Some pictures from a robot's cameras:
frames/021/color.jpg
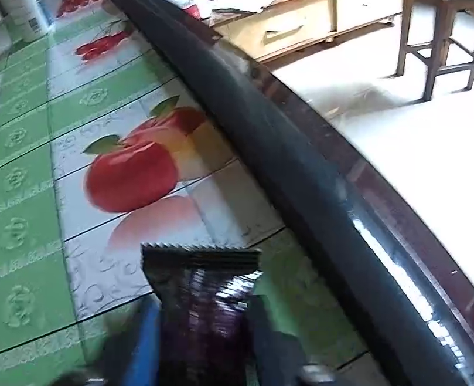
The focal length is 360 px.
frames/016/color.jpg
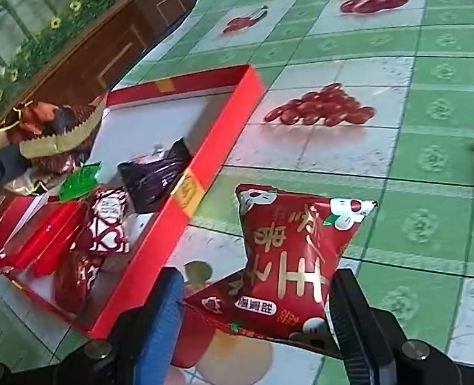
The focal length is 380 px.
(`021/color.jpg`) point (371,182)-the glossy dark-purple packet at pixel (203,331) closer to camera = the glossy dark-purple packet at pixel (203,331)
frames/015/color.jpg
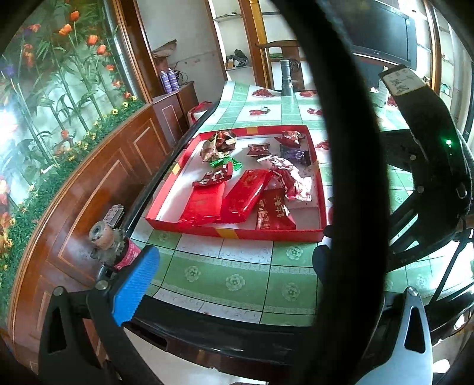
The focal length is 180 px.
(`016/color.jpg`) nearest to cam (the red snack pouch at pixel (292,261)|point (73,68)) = the red snack pouch at pixel (292,261)
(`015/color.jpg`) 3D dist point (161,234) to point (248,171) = 0.174 m
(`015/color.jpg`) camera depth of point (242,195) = 0.257 m
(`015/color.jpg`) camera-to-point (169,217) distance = 0.286 m
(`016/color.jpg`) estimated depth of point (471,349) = 0.141 m
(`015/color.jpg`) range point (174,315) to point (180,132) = 1.567 m
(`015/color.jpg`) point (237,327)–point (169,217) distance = 0.199 m
